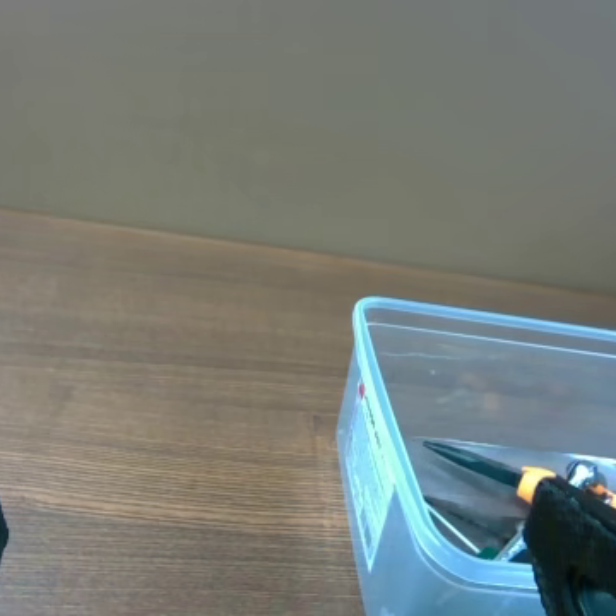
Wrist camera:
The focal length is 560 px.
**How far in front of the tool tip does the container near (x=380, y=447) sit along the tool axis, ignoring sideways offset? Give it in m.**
0.12 metres

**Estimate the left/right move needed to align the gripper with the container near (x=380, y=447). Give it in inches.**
right: 2 inches

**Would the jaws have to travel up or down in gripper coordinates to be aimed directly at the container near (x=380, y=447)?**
down

